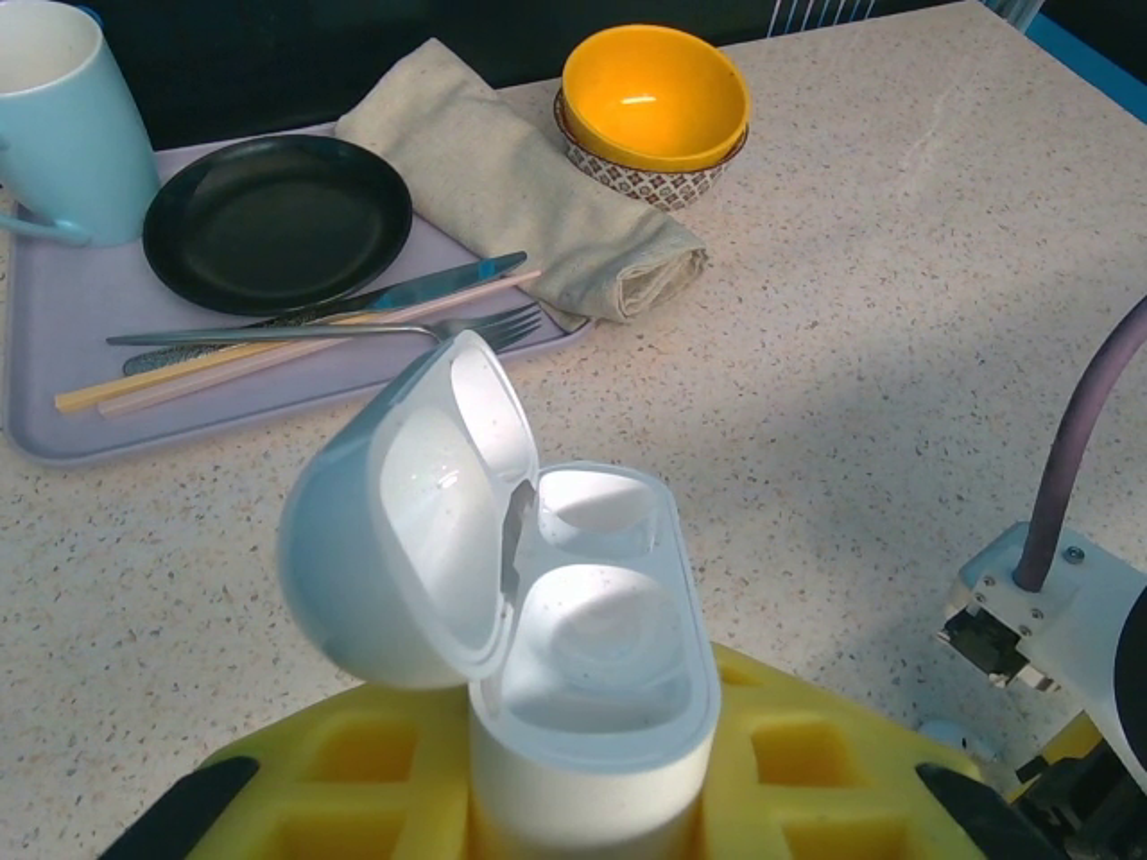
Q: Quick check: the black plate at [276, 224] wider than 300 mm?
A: no
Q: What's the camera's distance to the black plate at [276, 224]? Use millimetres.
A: about 413 mm
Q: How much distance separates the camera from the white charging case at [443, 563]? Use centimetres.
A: about 6.5 cm
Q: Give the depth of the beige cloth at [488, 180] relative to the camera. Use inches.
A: about 16.8 in
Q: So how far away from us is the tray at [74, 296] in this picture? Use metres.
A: about 0.382 m
